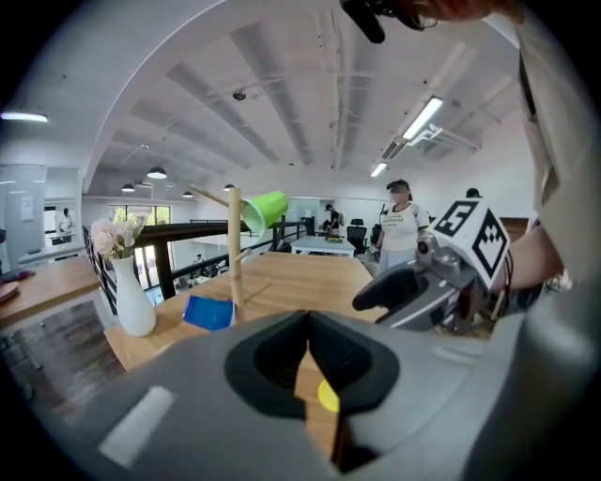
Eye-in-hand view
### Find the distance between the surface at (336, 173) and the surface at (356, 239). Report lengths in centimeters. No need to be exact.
354 centimeters

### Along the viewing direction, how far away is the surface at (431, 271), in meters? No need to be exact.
0.14 meters

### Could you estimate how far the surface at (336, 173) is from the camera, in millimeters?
5655 millimeters

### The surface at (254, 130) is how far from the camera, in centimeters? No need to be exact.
351 centimeters

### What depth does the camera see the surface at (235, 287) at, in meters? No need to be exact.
0.24 meters

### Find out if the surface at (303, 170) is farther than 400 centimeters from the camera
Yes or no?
yes

